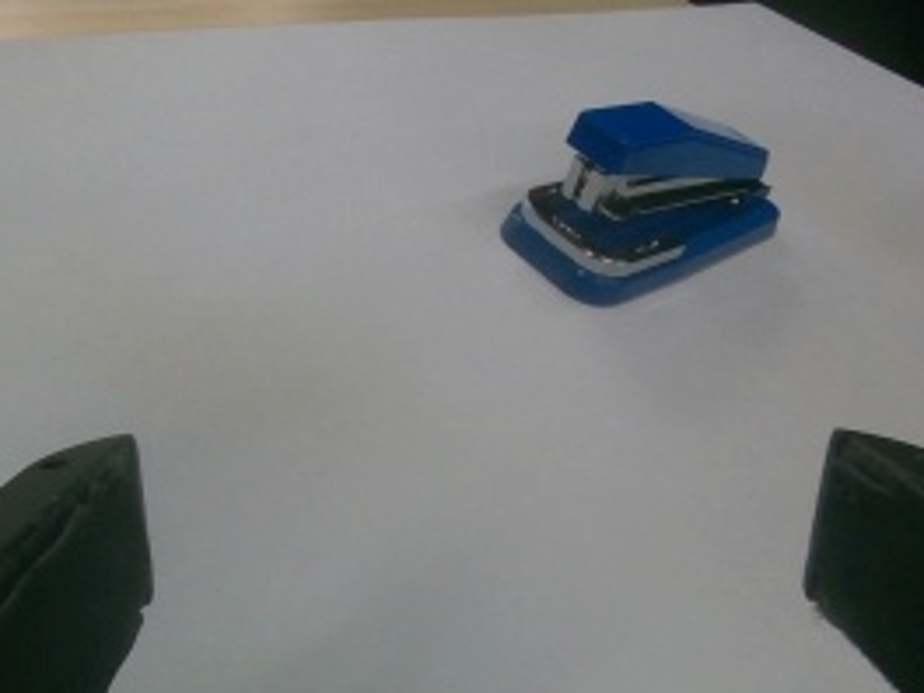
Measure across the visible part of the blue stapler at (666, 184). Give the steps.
Real size ≈ 8.4 cm
Edges: (584, 301), (712, 122)
Size in pixels = √((712 − 584)² + (301 − 122)²) = 220 px
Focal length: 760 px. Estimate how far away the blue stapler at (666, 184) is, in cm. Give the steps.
Distance = focal length × real size / size in pixels = 760 × 8.4 / 220 = 29.0 cm
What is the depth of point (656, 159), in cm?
26.3
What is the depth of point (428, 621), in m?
0.18
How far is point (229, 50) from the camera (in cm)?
36.4
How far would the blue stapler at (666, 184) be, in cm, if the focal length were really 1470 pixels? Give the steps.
Distance = focal length × real size / size in pixels = 1470 × 8.4 / 220 = 56.1 cm
